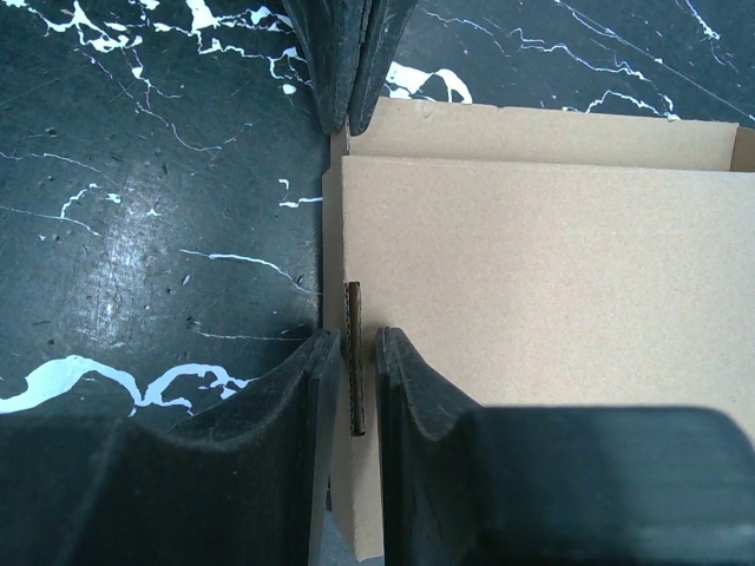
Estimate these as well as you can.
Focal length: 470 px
Does the extended centerline of the gripper come within 4 cm of the box at x=559, y=256?
no
what's the forward distance to the box at x=559, y=256 from the fingertips along the gripper's pointing direction
3.0 cm
